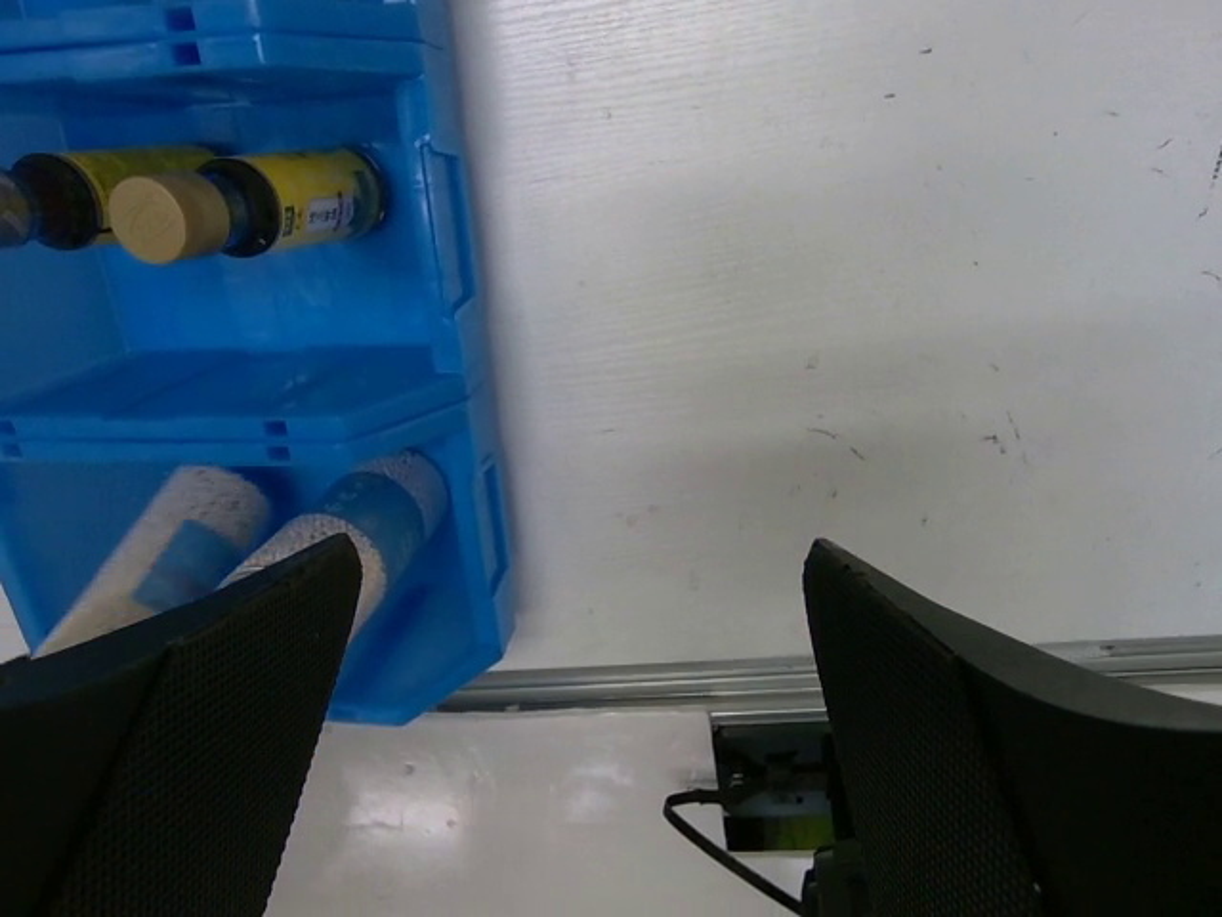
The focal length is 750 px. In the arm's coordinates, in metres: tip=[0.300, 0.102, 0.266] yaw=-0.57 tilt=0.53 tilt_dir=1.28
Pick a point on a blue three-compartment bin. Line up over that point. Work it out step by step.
Blue three-compartment bin: pixel (291, 367)
Where the gripper would land: (681, 321)
Offset right in the picture ≈ -0.199 m
Offset up in the picture ≈ -0.023 m
Picture right, in the arm's axes = (cos(yaw), sin(yaw)) = (cos(-0.57), sin(-0.57)) = (0.842, -0.540)
Picture up, in the arm's axes = (-sin(yaw), cos(yaw)) = (0.540, 0.842)
Move = offset right * picture right + offset up * picture up = -0.199 * (0.842, -0.540) + (-0.023) * (0.540, 0.842) = (-0.180, 0.088) m
Goal = tip + move = (0.300, 0.102) + (-0.180, 0.088) = (0.120, 0.190) m
Length of the move = sqrt((-0.180)^2 + 0.088^2) = 0.200 m
Lined up before the move (within 0.02 m)? 0.200 >= 0.02, so no
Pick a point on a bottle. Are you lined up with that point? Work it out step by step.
Bottle: pixel (243, 205)
Where the gripper would land: (681, 321)
Offset right in the picture ≈ -0.159 m
Offset up in the picture ≈ 0.059 m
Picture right, in the arm's axes = (cos(yaw), sin(yaw)) = (cos(-0.57), sin(-0.57)) = (0.842, -0.540)
Picture up, in the arm's axes = (-sin(yaw), cos(yaw)) = (0.540, 0.842)
Move = offset right * picture right + offset up * picture up = -0.159 * (0.842, -0.540) + 0.059 * (0.540, 0.842) = (-0.102, 0.136) m
Goal = tip + move = (0.300, 0.102) + (-0.102, 0.136) = (0.198, 0.238) m
Length of the move = sqrt((-0.102)^2 + 0.136^2) = 0.170 m
Lined up (within 0.02 m)? 0.170 >= 0.02, so no
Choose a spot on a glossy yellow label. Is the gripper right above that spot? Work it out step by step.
Glossy yellow label: pixel (329, 195)
Where the gripper would land: (681, 321)
Offset right in the picture ≈ -0.149 m
Offset up in the picture ≈ 0.061 m
Picture right, in the arm's axes = (cos(yaw), sin(yaw)) = (cos(-0.57), sin(-0.57)) = (0.842, -0.540)
Picture up, in the arm's axes = (-sin(yaw), cos(yaw)) = (0.540, 0.842)
Move = offset right * picture right + offset up * picture up = -0.149 * (0.842, -0.540) + 0.061 * (0.540, 0.842) = (-0.093, 0.132) m
Goal = tip + move = (0.300, 0.102) + (-0.093, 0.132) = (0.207, 0.234) m
Length of the move = sqrt((-0.093)^2 + 0.132^2) = 0.161 m
Lined up (within 0.02 m)? 0.161 >= 0.02, so no
